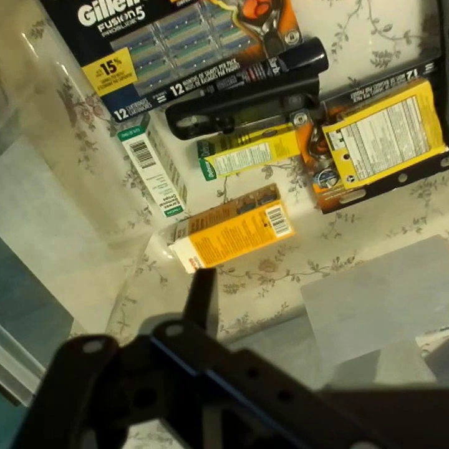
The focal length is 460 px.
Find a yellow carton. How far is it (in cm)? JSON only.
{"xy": [385, 136], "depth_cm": 46.9}
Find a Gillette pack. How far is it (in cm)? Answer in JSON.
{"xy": [155, 47], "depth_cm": 42.3}
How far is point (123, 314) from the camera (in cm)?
59.7
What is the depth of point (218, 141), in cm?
48.3
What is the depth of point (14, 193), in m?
0.330
